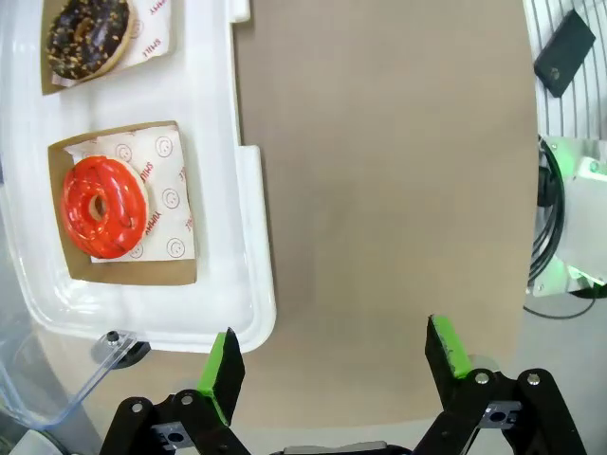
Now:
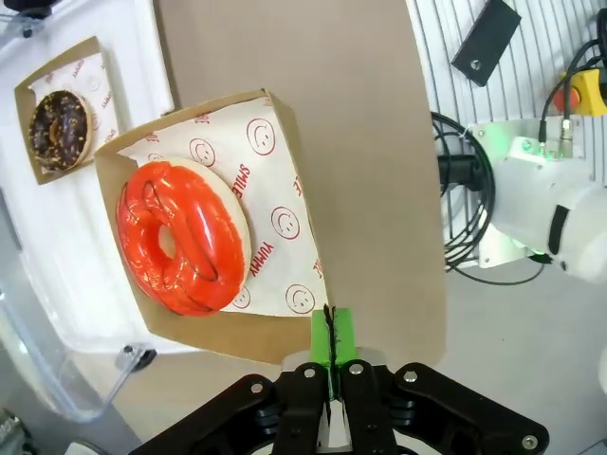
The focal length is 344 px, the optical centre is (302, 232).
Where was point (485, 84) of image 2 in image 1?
[560, 97]
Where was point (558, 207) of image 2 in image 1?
out of view
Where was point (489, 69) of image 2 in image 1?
[566, 82]
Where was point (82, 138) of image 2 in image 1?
[117, 39]
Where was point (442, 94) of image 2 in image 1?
hidden
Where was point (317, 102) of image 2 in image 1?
[425, 53]
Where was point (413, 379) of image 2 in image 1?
on the gripper
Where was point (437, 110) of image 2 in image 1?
hidden
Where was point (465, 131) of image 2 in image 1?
[541, 139]
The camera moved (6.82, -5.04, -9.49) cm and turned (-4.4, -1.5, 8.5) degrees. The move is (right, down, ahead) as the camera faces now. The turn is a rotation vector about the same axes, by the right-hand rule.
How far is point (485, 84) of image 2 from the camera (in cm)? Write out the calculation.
Match in image 1: (560, 97)
Lens distortion: too large to triangulate
Depth ≈ 42.2 cm
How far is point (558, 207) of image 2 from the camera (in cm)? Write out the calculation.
Match in image 1: out of view, so can't triangulate
Depth ≈ 31.6 cm
